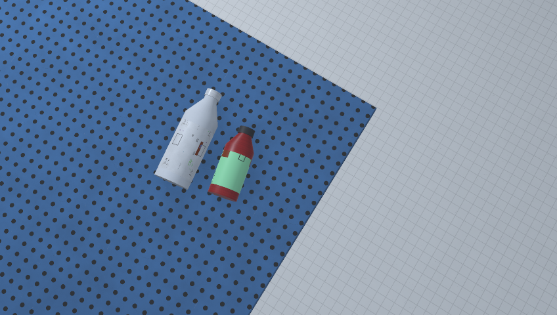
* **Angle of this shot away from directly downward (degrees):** 12
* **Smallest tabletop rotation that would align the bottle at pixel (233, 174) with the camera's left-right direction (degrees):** 71
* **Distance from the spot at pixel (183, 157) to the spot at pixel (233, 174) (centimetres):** 9.3
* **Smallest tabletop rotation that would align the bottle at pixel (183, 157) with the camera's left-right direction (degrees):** 66
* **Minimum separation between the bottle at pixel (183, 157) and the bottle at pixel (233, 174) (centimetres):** 2.9
